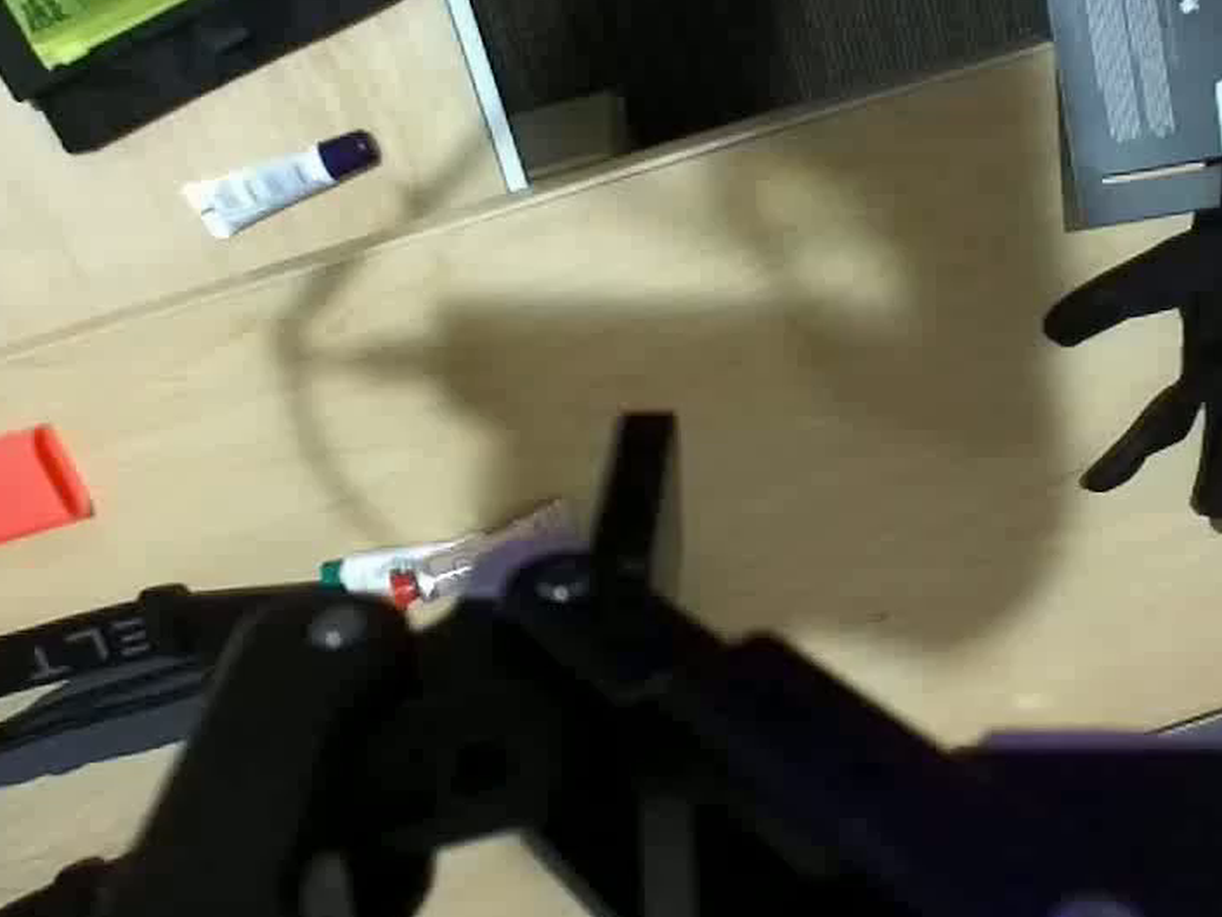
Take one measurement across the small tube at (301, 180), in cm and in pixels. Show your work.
Real size ≈ 8.3 cm
Opposite edges: (198, 213), (378, 156)
Apparent size = √((378 − 198)² + (213 − 156)²) = 189 px
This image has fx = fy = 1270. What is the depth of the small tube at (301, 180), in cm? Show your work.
Depth = focal length × real size ÷ apparent size = 1270 × 8.3 ÷ 189 = 55.8 cm
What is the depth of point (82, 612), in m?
0.544
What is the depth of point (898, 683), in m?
0.622
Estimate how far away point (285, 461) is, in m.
0.535
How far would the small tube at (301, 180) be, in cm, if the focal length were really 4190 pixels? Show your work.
Depth = focal length × real size ÷ apparent size = 4190 × 8.3 ÷ 189 = 184.0 cm
